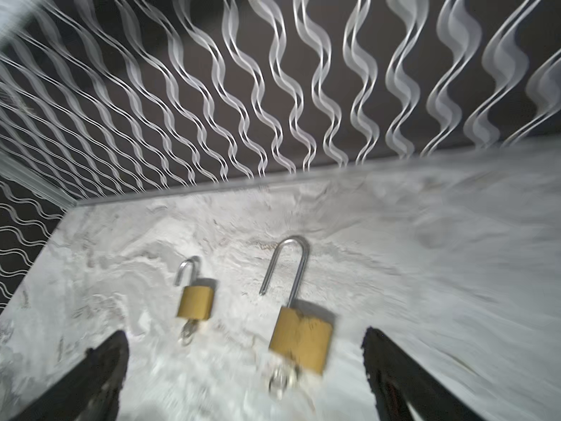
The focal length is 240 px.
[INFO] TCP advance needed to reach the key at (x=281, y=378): 0.085 m
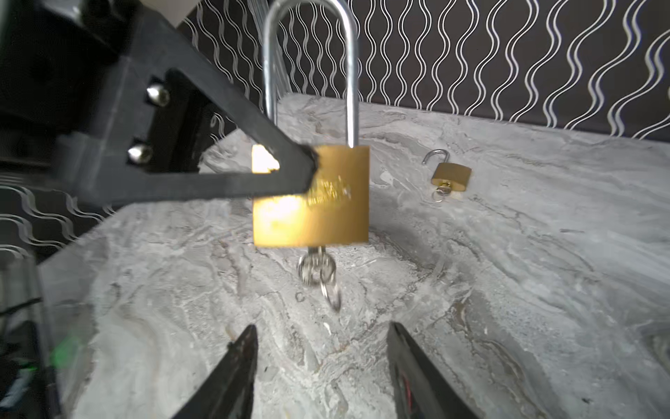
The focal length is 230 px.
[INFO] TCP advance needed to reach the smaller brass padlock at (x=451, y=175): 0.272 m
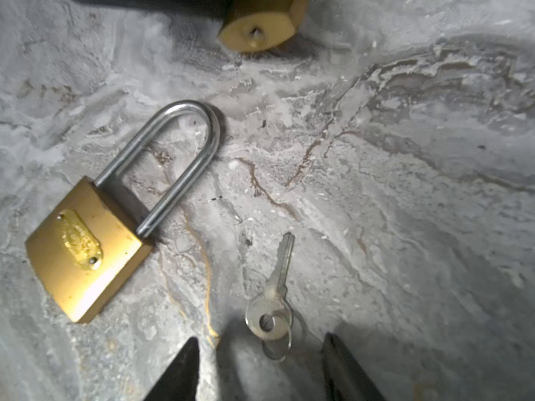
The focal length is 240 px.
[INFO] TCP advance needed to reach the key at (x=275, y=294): 0.020 m
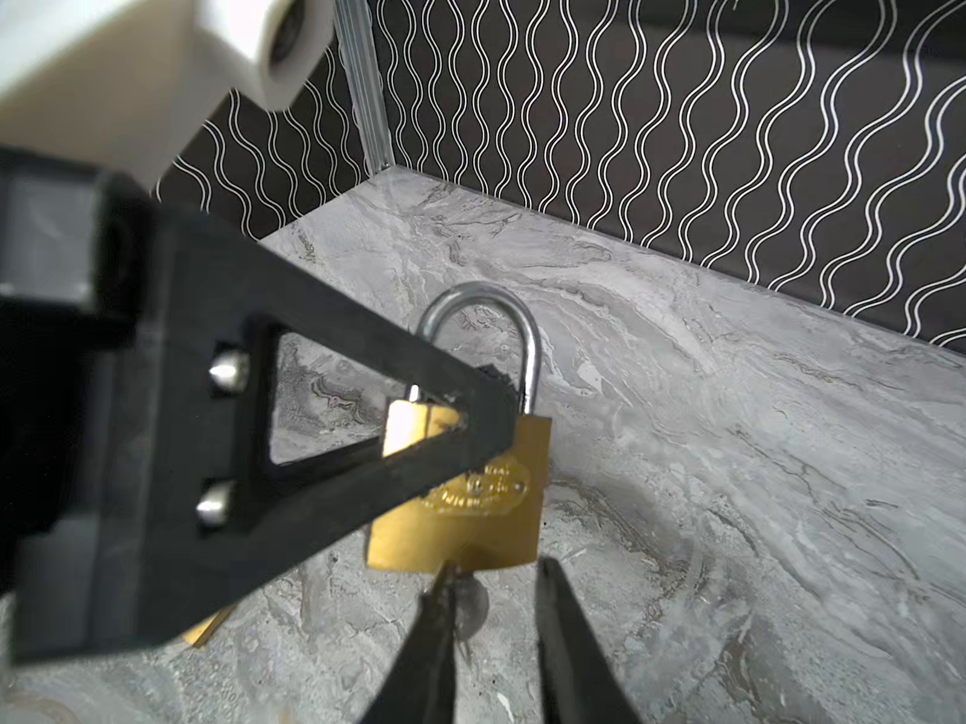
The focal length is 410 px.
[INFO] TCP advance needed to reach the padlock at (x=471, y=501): 0.018 m
